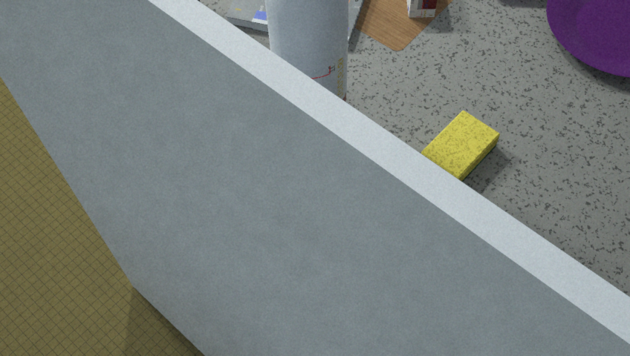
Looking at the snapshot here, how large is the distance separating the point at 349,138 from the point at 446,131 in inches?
20.25

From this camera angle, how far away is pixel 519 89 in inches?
36.51

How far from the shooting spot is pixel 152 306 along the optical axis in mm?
1603

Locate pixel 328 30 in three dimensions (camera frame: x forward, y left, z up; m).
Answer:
(0.706, -0.014, 0.152)

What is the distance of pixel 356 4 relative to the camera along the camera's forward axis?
99.7 centimetres

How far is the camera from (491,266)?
346 mm

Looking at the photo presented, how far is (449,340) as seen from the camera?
0.453 m

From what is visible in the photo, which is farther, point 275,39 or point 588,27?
point 588,27

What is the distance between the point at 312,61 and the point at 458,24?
0.344 m

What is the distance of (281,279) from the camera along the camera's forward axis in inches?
25.50

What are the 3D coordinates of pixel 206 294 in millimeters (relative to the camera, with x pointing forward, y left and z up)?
(990, 156, -169)

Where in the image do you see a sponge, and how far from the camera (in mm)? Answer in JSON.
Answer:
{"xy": [462, 145], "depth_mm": 847}

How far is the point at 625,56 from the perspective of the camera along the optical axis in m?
0.948

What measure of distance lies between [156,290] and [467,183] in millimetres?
755

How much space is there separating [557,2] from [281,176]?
2.258 ft

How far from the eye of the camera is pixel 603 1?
3.296ft

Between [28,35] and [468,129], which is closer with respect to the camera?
[28,35]

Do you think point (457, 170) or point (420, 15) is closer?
point (457, 170)
